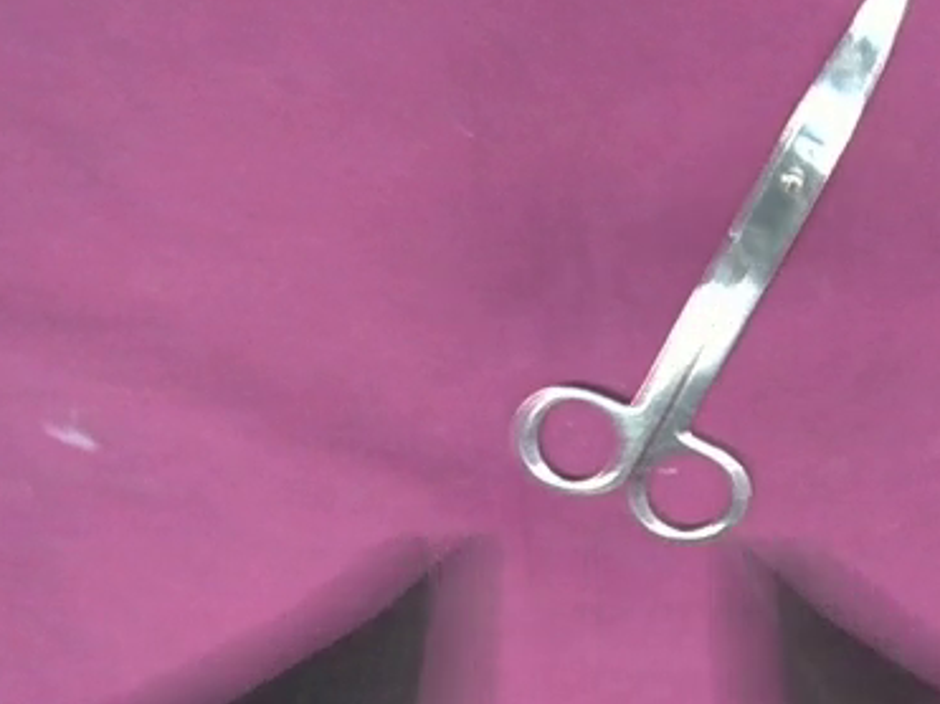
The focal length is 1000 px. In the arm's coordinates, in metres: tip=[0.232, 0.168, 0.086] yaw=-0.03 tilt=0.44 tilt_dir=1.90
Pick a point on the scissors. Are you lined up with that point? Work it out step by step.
Scissors: pixel (654, 424)
Where the gripper would land: (662, 367)
Error right in the image: about -0.001 m
Error up in the image: about -0.014 m
Image right, in the arm's axes = (cos(yaw), sin(yaw)) = (cos(-0.03), sin(-0.03)) = (1.000, -0.030)
Image up, in the arm's axes = (-sin(yaw), cos(yaw)) = (0.030, 1.000)
Move = error right * image right + error up * image up = -0.001 * (1.000, -0.030) + (-0.014) * (0.030, 1.000) = (-0.001, -0.014) m
Target = tip + move = (0.232, 0.168) + (-0.001, -0.014) = (0.231, 0.154) m
Distance to move = sqrt((-0.001)^2 + (-0.014)^2) = 0.014 m
Lined up (within 0.02 m)? 0.014 < 0.02, so yes
